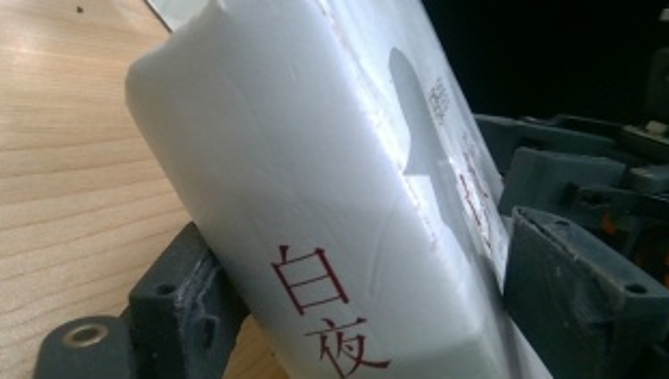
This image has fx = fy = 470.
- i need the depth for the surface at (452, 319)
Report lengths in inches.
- 3.1 in
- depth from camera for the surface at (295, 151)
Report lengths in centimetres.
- 7.4 cm
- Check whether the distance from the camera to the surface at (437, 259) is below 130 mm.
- yes
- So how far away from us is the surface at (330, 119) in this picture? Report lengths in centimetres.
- 7.4 cm
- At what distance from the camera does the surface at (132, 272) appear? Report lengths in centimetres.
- 15.8 cm
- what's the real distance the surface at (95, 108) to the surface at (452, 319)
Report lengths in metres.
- 0.179 m
